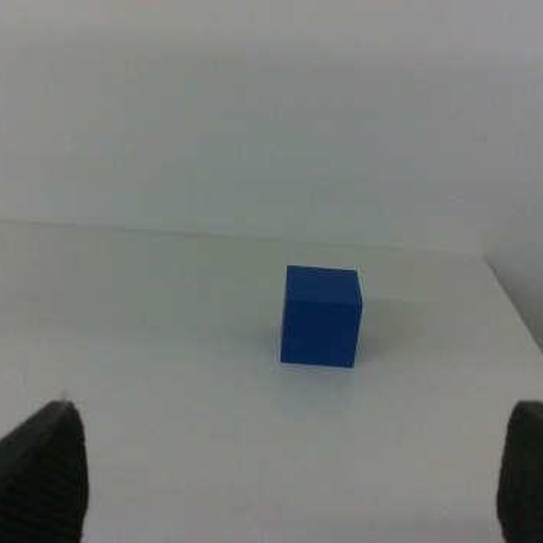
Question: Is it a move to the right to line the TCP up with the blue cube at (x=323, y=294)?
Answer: Yes

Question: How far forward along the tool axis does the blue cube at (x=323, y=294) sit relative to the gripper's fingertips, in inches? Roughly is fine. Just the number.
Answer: 12

